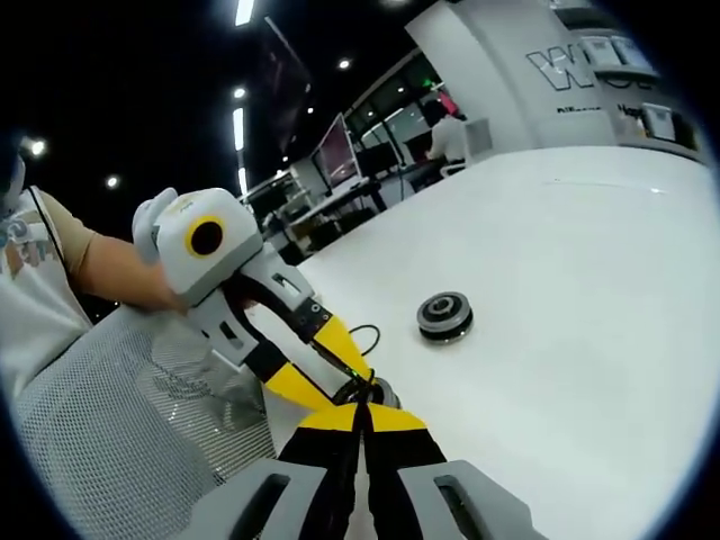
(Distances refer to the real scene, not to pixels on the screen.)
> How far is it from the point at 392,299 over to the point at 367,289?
5.3 cm
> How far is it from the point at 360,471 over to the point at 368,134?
436.4 cm
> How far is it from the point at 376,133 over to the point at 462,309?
414.5 cm
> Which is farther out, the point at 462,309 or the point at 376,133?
the point at 376,133
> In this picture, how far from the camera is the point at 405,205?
62.4 cm
